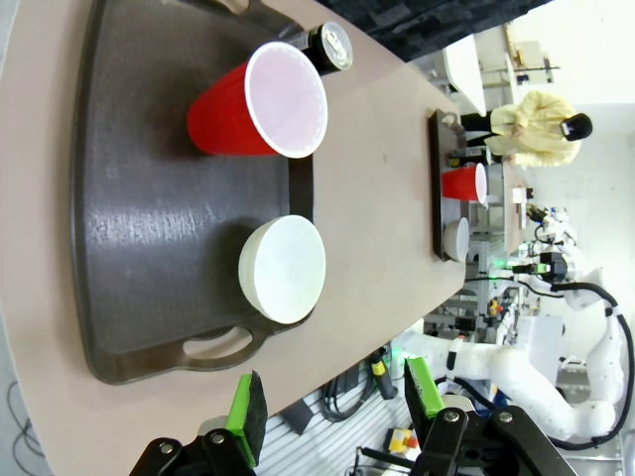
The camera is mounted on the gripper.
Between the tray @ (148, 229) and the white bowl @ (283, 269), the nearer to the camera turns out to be the tray.
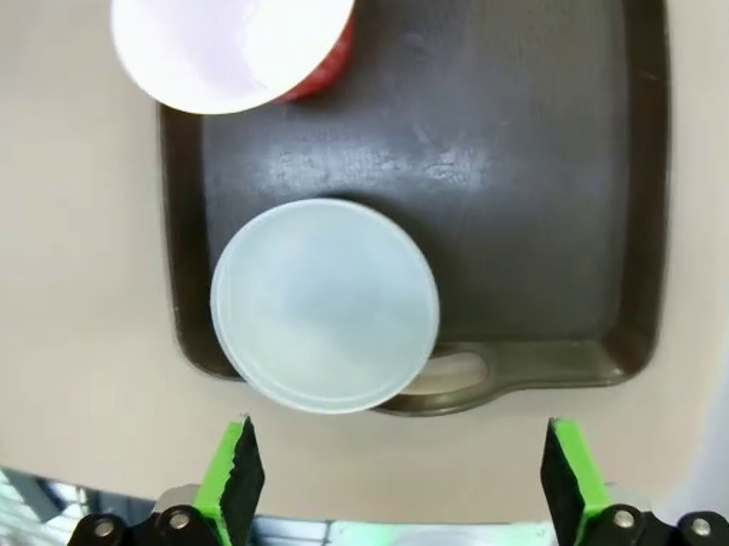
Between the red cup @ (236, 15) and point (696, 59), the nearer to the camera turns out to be the red cup @ (236, 15).
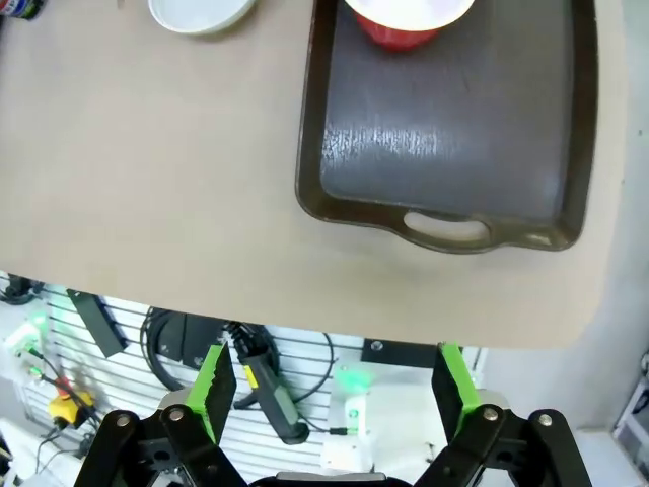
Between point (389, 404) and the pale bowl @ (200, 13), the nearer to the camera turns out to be the pale bowl @ (200, 13).
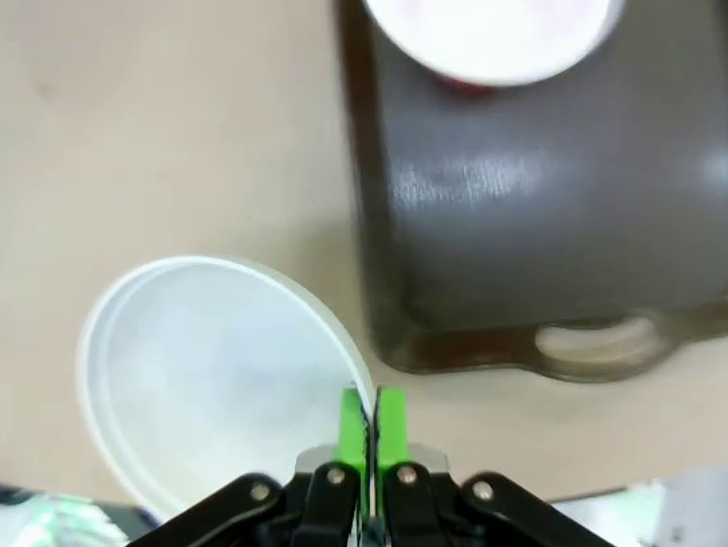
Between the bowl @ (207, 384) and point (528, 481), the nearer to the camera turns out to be the bowl @ (207, 384).
